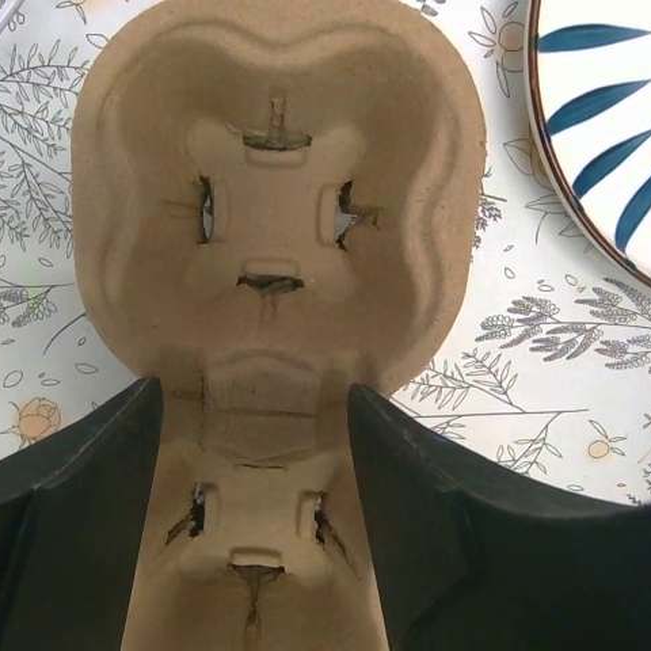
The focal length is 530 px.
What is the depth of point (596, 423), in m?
0.22
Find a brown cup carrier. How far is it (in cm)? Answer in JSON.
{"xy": [278, 155], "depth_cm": 17.2}
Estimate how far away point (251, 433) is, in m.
0.15
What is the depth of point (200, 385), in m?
0.15
